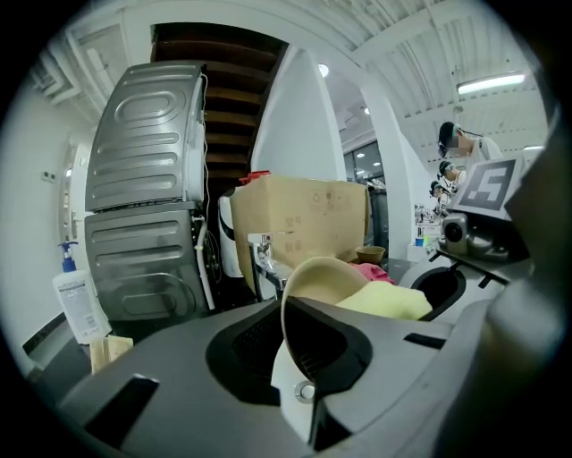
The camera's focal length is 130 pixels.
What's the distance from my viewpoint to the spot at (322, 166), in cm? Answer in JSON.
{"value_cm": 85.7}
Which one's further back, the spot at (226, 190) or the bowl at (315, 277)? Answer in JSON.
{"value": "spot at (226, 190)"}
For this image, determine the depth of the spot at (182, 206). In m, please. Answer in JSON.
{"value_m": 0.429}
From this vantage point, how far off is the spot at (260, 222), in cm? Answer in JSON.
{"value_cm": 38.9}
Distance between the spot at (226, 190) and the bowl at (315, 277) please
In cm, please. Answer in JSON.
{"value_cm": 224.1}
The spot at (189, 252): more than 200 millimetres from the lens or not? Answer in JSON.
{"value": true}
